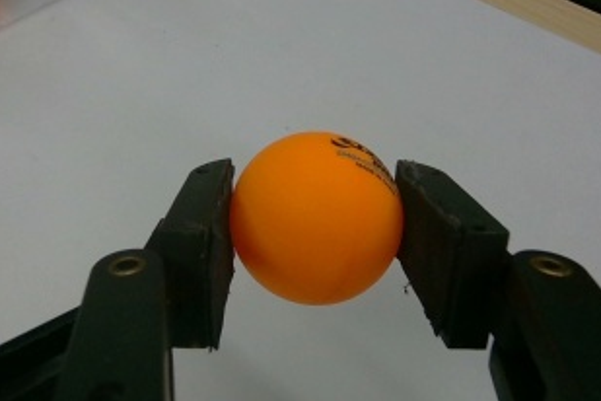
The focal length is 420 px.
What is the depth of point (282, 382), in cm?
16.9
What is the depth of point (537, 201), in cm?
22.7
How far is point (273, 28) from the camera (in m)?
0.287
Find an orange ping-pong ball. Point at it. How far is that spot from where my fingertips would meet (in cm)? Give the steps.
Where the fingertips would meet: at (312, 193), depth ≈ 11.2 cm
Orange ping-pong ball: at (316, 213), depth ≈ 7.8 cm
Forward = object depth - fingertip depth = 7.8 - 11.2 = -3.4 cm
Right of the fingertips ≈ -0.2 cm
Down from the fingertips ≈ 0.2 cm
Distance = √(forward² + right² + down²) = √((-3.4)² + (-0.2)² + 0.2²) = 3.4 cm
